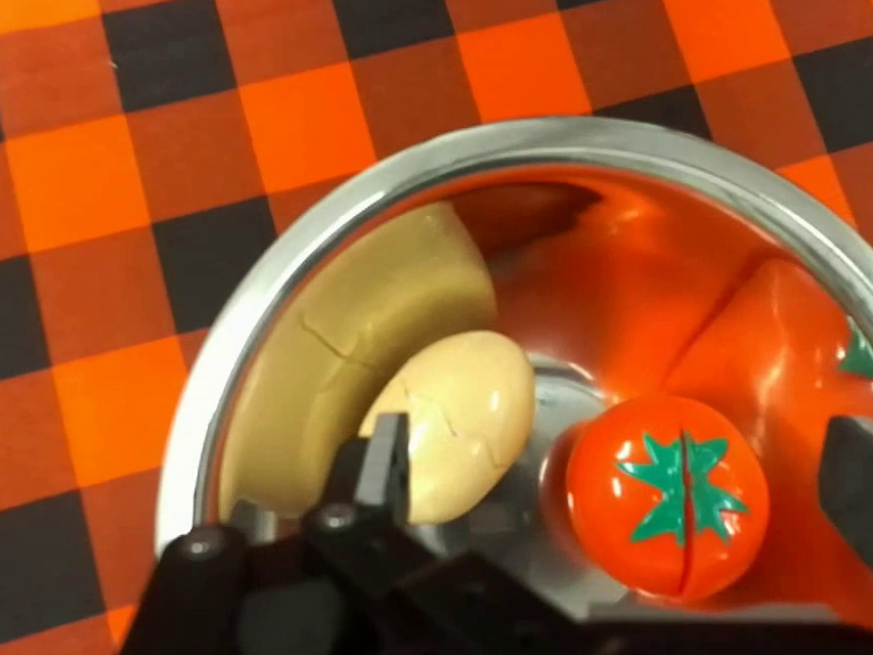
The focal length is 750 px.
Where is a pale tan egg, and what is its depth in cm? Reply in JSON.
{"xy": [471, 422], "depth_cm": 21.2}
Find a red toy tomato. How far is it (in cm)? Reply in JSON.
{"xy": [668, 498], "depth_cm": 21.5}
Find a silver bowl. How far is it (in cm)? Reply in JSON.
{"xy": [572, 140], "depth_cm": 19.6}
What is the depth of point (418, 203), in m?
0.196
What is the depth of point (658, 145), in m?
0.196
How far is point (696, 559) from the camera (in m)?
0.215
